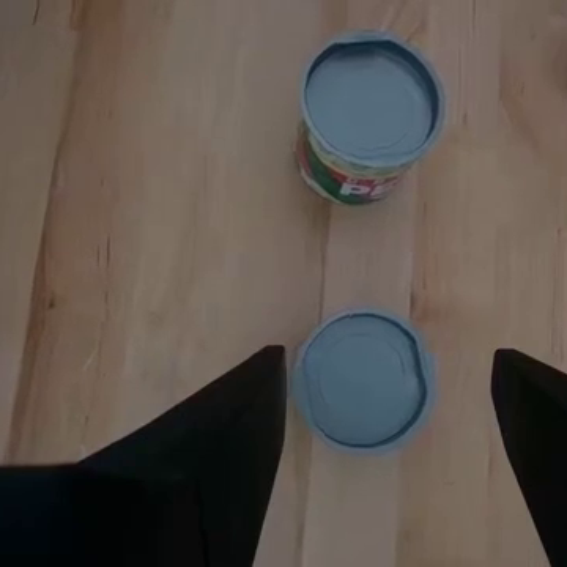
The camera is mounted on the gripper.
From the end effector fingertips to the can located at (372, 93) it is 16 cm.
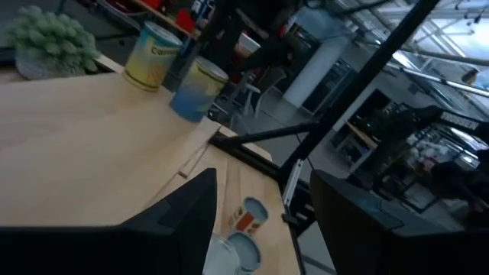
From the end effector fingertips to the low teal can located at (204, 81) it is 33 cm.
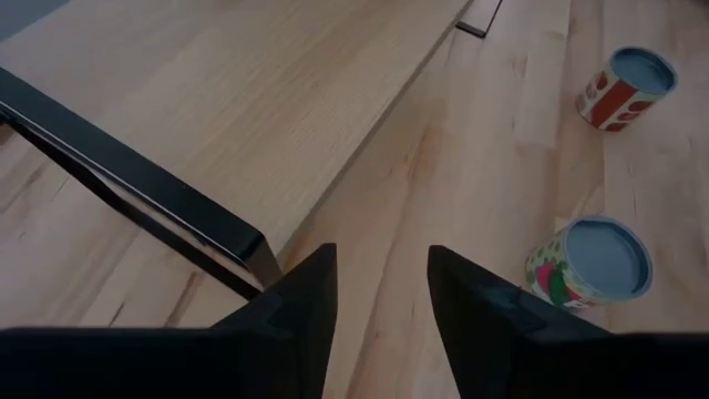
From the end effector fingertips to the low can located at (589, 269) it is 22 cm.
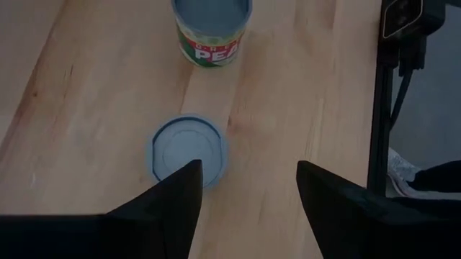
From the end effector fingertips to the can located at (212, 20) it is 14 cm.
